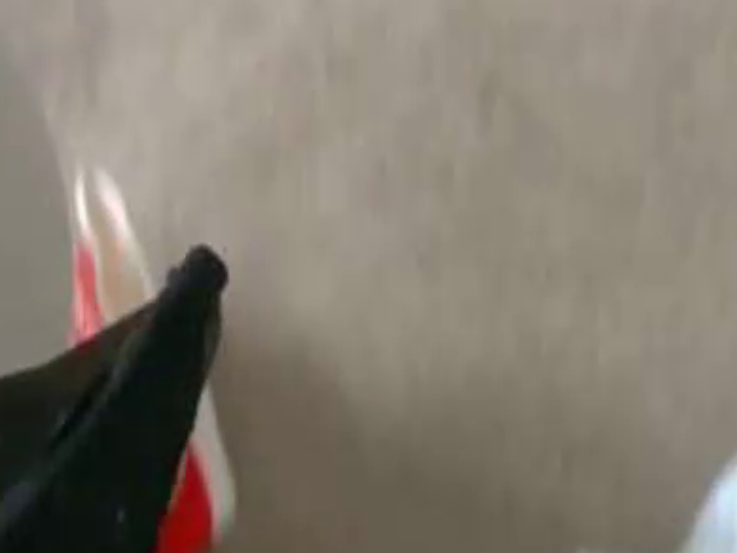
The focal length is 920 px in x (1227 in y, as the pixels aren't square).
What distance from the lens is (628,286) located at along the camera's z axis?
1.315 ft

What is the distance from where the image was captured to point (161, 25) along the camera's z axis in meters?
0.579

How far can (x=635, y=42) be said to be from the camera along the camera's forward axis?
0.458m

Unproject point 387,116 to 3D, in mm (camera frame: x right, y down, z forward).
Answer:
(12, -62, 487)

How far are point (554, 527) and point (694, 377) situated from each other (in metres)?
0.076

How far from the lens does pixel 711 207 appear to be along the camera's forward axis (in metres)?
0.401

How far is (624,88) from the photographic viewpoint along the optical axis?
1.466 ft

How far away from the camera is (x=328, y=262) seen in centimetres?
46.0

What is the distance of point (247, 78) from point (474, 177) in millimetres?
147

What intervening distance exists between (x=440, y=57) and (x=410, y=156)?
0.052m

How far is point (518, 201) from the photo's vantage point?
0.439m

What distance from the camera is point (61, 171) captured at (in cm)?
53.3

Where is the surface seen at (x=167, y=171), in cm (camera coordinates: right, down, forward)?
(-10.1, -4.0, 51.1)

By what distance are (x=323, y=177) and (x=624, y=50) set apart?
0.161m

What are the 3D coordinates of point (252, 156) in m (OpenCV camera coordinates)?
(-0.056, -0.046, 0.500)

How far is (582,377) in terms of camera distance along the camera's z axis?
0.387 m

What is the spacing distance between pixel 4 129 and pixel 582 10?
328 mm

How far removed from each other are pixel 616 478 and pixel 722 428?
1.80 inches
